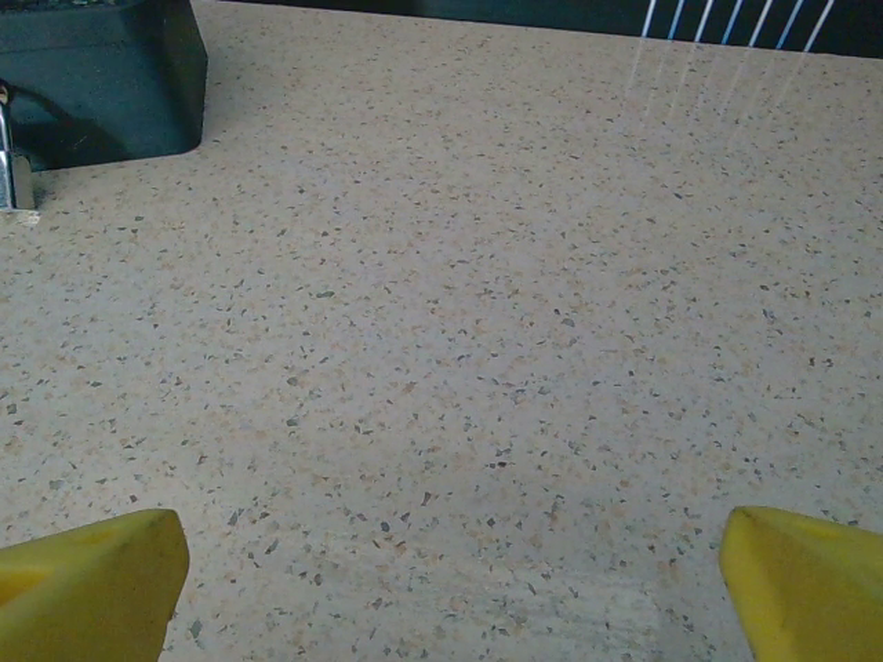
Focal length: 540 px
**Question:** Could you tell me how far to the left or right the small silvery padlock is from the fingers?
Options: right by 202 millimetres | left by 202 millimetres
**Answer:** left by 202 millimetres

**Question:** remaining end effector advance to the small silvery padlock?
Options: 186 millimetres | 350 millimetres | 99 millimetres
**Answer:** 186 millimetres

